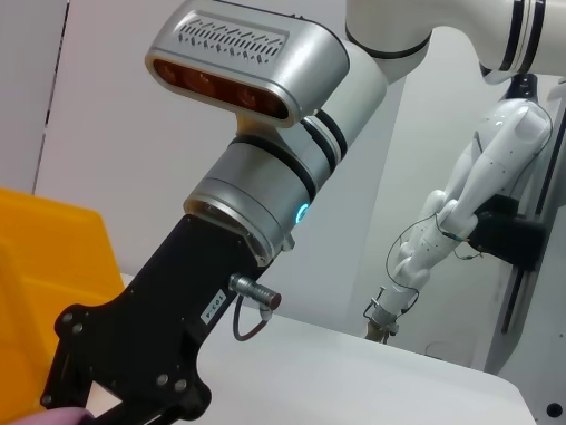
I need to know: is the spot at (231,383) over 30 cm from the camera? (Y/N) Y
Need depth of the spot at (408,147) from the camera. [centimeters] 257.5 cm
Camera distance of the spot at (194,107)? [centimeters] 81.0 cm
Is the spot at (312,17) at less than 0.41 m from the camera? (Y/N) N
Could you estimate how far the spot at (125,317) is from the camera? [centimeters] 32.5 cm
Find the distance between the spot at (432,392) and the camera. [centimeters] 65.6 cm
